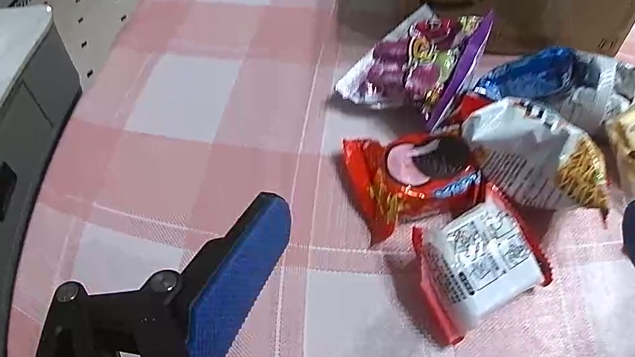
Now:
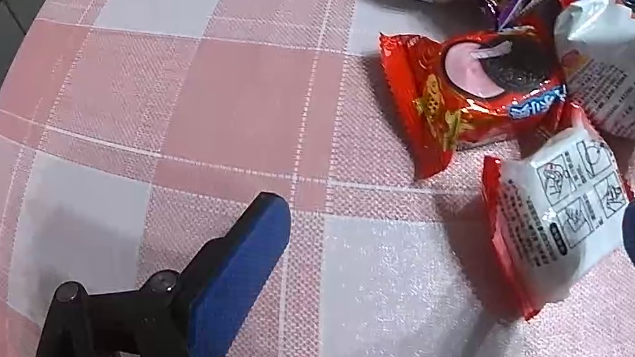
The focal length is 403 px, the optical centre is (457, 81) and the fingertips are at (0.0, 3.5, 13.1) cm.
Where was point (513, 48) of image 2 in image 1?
[440, 145]
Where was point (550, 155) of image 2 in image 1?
[459, 224]
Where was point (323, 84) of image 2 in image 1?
[304, 177]
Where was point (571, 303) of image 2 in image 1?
[484, 332]
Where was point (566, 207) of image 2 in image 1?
[472, 261]
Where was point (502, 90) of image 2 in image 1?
[428, 178]
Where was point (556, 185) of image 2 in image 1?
[463, 245]
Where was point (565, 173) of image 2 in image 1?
[471, 237]
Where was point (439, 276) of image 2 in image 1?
[389, 312]
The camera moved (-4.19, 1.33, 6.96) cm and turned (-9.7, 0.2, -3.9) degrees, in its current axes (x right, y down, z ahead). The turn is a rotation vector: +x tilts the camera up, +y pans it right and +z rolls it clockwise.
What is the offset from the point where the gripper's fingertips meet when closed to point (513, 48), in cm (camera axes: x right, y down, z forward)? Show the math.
Same point in image 1: (440, 145)
Lens distortion: small
With the camera's turn undone = (440, 145) rotated by (9.7, -0.2, 3.9) degrees = (437, 75)
Shift in x = 437 - 513 = -76 px
Pixels from centre = 437 - 457 = -20 px
Depth = (focal length · move right - pixels from centre · move ahead) / shift = (403 · (-4.19) - (-20) · 6.96) / (-76) = (-1688.57 - (-139.2)) / (-76) = -1549.37 / (-76) = 20.4 cm
Right of the camera = (x - centre x) · depth / focal length = (513 - 457) · 20.4 / 403 = 2.8 cm
Down from the camera = (y - centre y) · depth / focal length = (48 - 81) · 20.4 / 403 = -1.7 cm
Offset = (right, down, depth) - fingertips = (2.8, -1.7, 20.4) - (0.0, 3.5, 13.1) = (2.8, -5.2, 7.3) cm
If I closed now, would that point be between the fingertips? no
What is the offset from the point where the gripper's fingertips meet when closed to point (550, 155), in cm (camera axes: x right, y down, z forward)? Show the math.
Same point in image 1: (459, 224)
Lens distortion: small
With the camera's turn undone = (459, 224) rotated by (9.7, -0.2, 3.9) degrees = (450, 151)
Shift in x = 450 - 550 = -100 px
Pixels from centre = 450 - 457 = -7 px
Depth = (focal length · move right - pixels from centre · move ahead) / shift = (403 · (-4.19) - (-7) · 6.96) / (-100) = (-1688.57 - (-48.72)) / (-100) = -1639.85 / (-100) = 16.4 cm
Right of the camera = (x - centre x) · depth / focal length = (550 - 457) · 16.4 / 403 = 3.8 cm
Down from the camera = (y - centre y) · depth / focal length = (155 - 81) · 16.4 / 403 = 3.0 cm
Offset = (right, down, depth) - fingertips = (3.8, 3.0, 16.4) - (0.0, 3.5, 13.1) = (3.8, -0.5, 3.3) cm
If I closed now, would that point be between the fingertips? no
